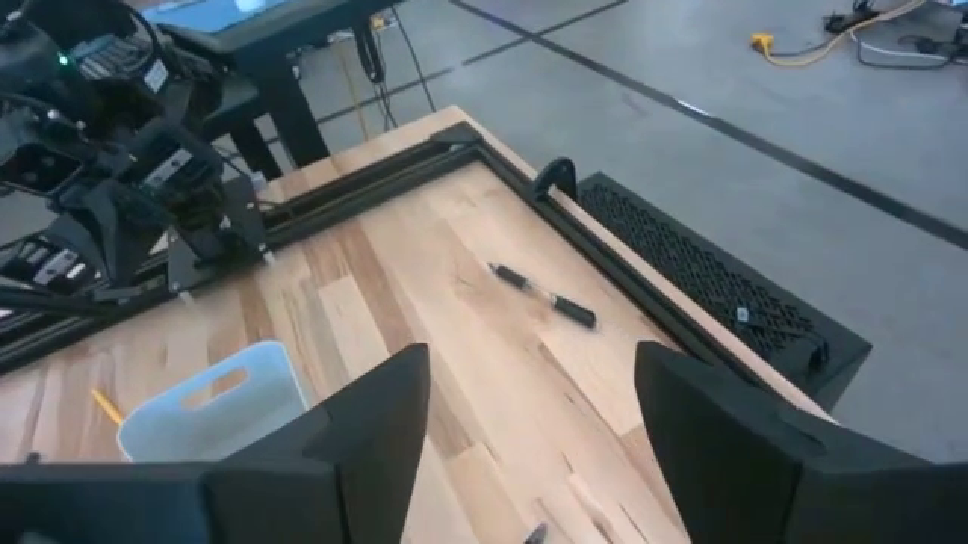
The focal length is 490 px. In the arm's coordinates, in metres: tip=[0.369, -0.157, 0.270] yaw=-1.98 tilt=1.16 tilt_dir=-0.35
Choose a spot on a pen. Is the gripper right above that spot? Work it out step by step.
Pen: pixel (540, 295)
Spot straight below the gripper: below the picture
Error right in the picture ≈ 0.005 m
Error up in the picture ≈ 0.280 m
Picture right, in the arm's axes = (cos(yaw), sin(yaw)) = (cos(-1.98), sin(-1.98)) = (-0.398, -0.917)
Picture up, in the arm's axes = (-sin(yaw), cos(yaw)) = (0.917, -0.398)
Move = error right · picture right + error up · picture up = 0.005 · (-0.398, -0.917) + 0.280 · (0.917, -0.398) = (0.255, -0.116) m
Goal = tip + move = (0.369, -0.157) + (0.255, -0.116) = (0.624, -0.273) m
Distance to move = √(0.255² + (-0.116)²) = 0.280 m
Lined up (within 0.02 m)? 0.280 ≥ 0.02, so no
